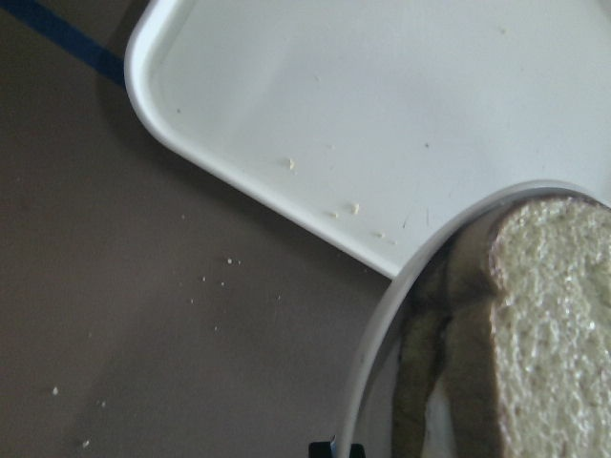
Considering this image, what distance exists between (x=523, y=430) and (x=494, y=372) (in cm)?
1.8

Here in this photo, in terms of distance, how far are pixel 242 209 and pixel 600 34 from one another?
1.010ft

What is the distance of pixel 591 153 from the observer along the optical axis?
0.340 m

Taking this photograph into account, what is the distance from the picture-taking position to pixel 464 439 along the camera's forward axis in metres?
0.133

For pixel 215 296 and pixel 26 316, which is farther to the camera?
pixel 215 296

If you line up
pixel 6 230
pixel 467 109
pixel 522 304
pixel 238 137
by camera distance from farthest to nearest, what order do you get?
pixel 467 109 → pixel 238 137 → pixel 6 230 → pixel 522 304

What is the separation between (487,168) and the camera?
0.291m

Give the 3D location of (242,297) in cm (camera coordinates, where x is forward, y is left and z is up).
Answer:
(22.5, 3.2, -3.3)

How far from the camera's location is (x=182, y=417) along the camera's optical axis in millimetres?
217

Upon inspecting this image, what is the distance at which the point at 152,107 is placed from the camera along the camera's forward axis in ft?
0.632

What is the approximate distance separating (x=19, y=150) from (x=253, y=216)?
0.336 feet

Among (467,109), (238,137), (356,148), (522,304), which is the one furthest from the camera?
(467,109)

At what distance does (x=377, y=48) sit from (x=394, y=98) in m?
0.029

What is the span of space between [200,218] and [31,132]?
77 mm

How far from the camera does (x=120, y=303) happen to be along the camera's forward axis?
199mm

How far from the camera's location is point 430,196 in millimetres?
272

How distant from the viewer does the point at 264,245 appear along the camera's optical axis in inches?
8.95

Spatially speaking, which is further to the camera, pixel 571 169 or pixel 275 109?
pixel 571 169

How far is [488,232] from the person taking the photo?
14.9 centimetres

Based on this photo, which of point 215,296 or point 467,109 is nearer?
point 215,296

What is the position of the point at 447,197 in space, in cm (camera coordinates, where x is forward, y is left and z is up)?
(27.8, -8.8, 2.2)

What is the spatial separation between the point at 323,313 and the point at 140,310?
0.096 meters

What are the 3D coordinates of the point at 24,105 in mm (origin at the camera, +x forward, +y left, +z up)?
(176, 112, 50)
